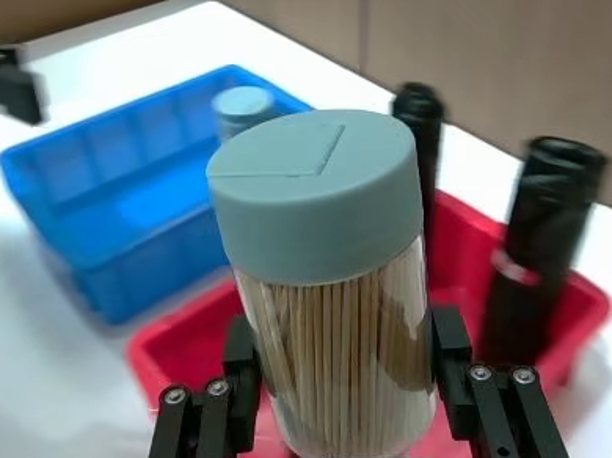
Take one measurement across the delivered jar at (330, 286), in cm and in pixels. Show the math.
Real size ≈ 4.0 cm
Opposite edges: (241, 298), (423, 274)
Size in pixels = √((423 − 241)² + (298 − 274)²) = 184 px
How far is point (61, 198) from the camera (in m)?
0.545
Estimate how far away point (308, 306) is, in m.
0.125
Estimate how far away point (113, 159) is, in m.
0.566
